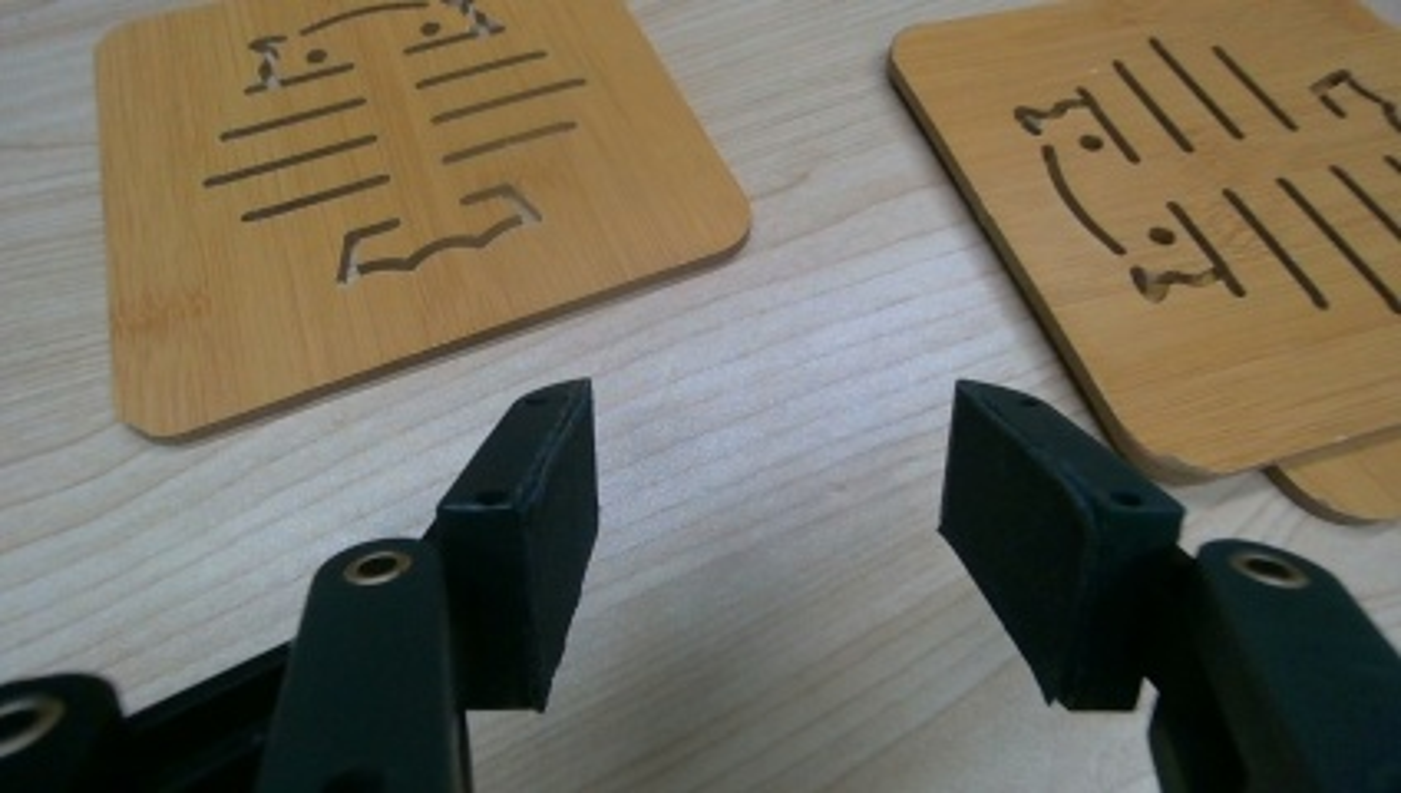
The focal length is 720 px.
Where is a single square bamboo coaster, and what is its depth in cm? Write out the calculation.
Pixel: (398, 183)
Endpoints: (107, 246), (658, 61)
Size in the image = √((658 − 107)² + (246 − 61)²) = 581 px
True size ≈ 14.1 cm
Depth = focal length × true size ÷ size in the image = 720 × 14.1 ÷ 581 = 17.5 cm
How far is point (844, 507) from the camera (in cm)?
13.7
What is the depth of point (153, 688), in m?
0.120
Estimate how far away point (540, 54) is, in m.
0.198
